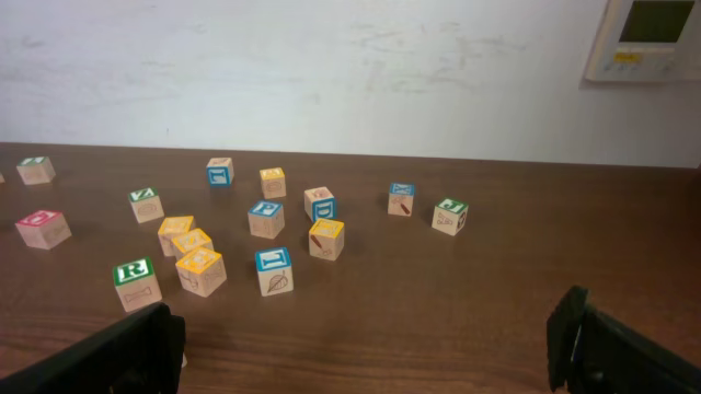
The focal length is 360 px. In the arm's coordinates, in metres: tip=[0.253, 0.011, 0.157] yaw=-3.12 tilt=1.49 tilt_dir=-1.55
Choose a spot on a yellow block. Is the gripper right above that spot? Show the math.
Yellow block: at (326, 228)
Where the gripper would land: below the picture
Gap right in the picture ≈ -0.024 m
Gap up in the picture ≈ 0.246 m
Picture right, in the arm's axes = (cos(yaw), sin(yaw)) = (cos(-3.12), sin(-3.12)) = (-1.000, -0.022)
Picture up, in the arm's axes = (-sin(yaw), cos(yaw)) = (0.022, -1.000)
Move = gap right × picture right + gap up × picture up = -0.024 × (-1.000, -0.022) + 0.246 × (0.022, -1.000) = (0.029, -0.245) m
Target = tip + move = (0.253, 0.011) + (0.029, -0.245) = (0.282, -0.234) m
Length of the move = √(0.029² + (-0.245)²) = 0.247 m
Lined up (within 0.02 m)? 0.247 ≥ 0.02, so no
